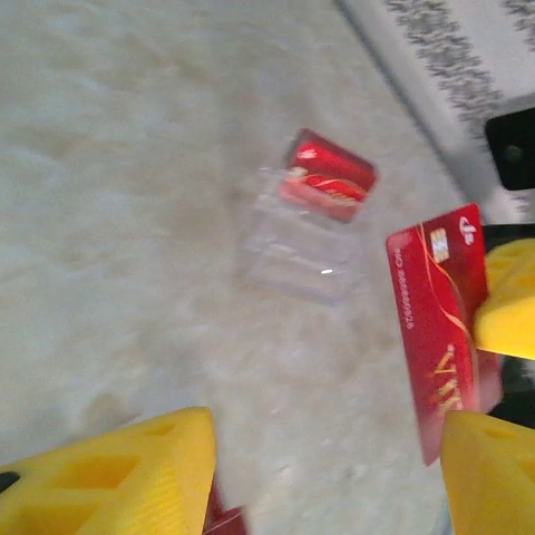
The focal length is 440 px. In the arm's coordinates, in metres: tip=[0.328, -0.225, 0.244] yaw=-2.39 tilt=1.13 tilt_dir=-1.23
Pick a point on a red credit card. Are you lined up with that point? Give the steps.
Red credit card: at (441, 334)
Going straight down, the gripper lands at: (70, 485)
Error right in the picture: about 0.062 m
Error up in the picture: about 0.042 m
Picture right, in the arm's axes = (cos(yaw), sin(yaw)) = (cos(-2.39), sin(-2.39)) = (-0.731, -0.683)
Picture up, in the arm's axes = (-sin(yaw), cos(yaw)) = (0.683, -0.731)
Move = error right * picture right + error up * picture up = 0.062 * (-0.731, -0.683) + 0.042 * (0.683, -0.731) = (-0.017, -0.073) m
New position = tip + move = (0.328, -0.225) + (-0.017, -0.073) = (0.311, -0.298) m
Distance to move = sqrt((-0.017)^2 + (-0.073)^2) = 0.075 m
Lined up (within 0.02 m)? 0.075 >= 0.02, so no
